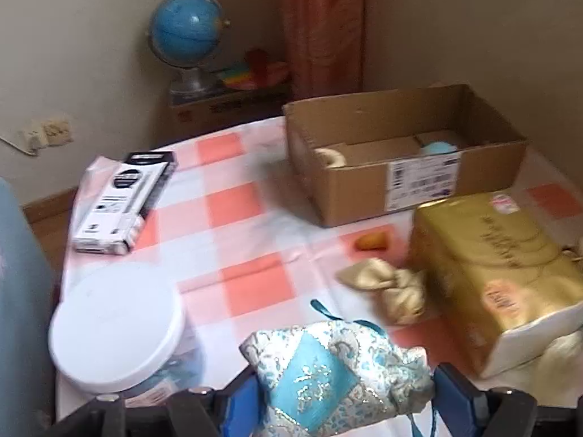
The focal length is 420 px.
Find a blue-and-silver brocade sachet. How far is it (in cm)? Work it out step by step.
Pixel: (330, 379)
Edges: (325, 321), (342, 432)
Span in the image = √((342 − 325)² + (432 − 321)²) = 112 px
Real span ≈ 3.9 cm
Distance from the camera = focal length × real span ÷ span in the image = 420 × 3.9 ÷ 112 = 14.6 cm
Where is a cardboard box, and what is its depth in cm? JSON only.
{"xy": [380, 131], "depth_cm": 48.4}
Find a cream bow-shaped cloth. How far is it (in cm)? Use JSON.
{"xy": [402, 297], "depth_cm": 31.2}
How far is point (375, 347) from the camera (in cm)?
13.9
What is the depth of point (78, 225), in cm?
39.6
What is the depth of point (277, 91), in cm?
103.8
